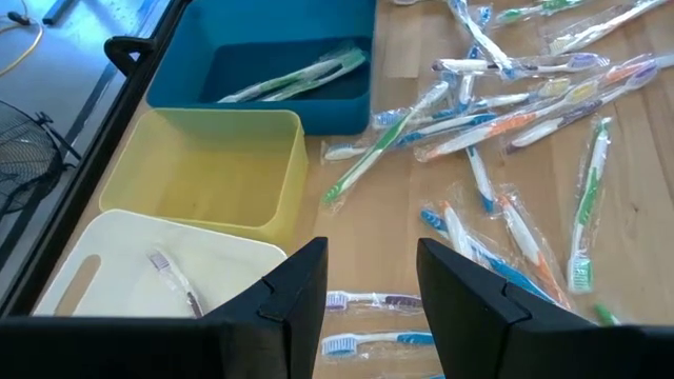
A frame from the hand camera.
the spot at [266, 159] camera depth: 40 centimetres
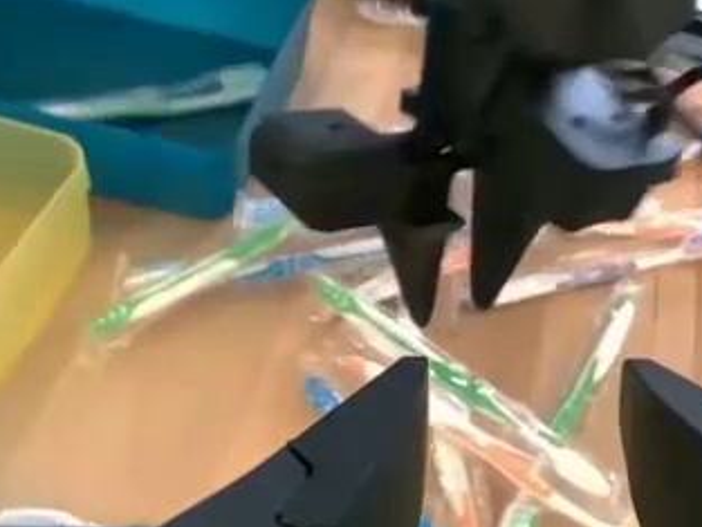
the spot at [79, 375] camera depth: 38 centimetres
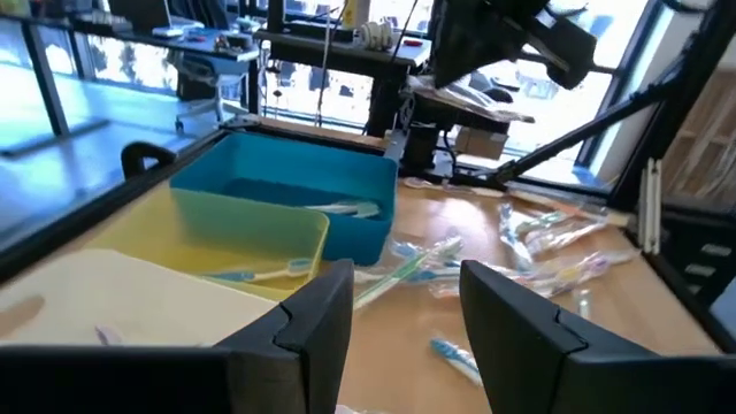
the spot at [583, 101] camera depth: 307 centimetres
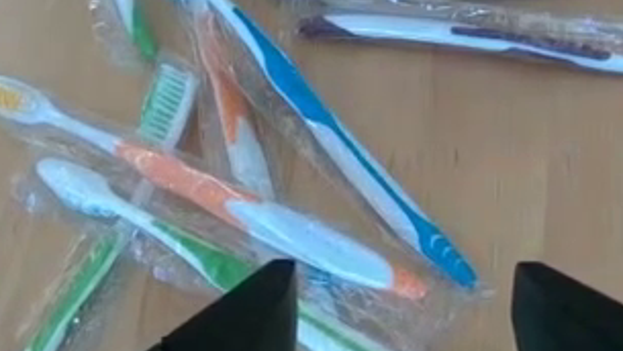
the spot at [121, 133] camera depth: 26 centimetres
